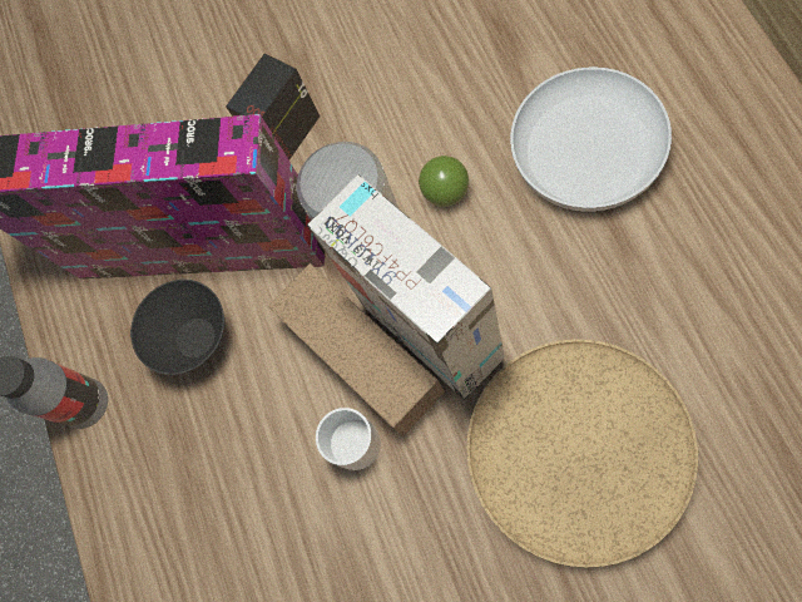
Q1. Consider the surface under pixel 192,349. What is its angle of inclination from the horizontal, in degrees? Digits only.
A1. 0

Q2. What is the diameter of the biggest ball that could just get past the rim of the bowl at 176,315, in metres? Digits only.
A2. 0.08

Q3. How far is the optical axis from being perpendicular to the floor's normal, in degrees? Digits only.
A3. 70

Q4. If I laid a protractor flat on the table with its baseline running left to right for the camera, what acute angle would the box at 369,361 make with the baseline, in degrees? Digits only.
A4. 44

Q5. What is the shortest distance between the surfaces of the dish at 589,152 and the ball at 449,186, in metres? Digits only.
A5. 0.04

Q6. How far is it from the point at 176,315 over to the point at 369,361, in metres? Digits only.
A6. 0.19

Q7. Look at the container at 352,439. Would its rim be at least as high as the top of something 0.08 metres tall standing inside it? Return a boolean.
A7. False

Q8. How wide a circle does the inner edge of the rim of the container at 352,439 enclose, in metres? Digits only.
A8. 0.04

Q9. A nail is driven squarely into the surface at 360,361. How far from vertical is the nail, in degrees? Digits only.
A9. 0

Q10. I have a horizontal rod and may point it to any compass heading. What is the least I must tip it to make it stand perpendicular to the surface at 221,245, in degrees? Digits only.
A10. 0

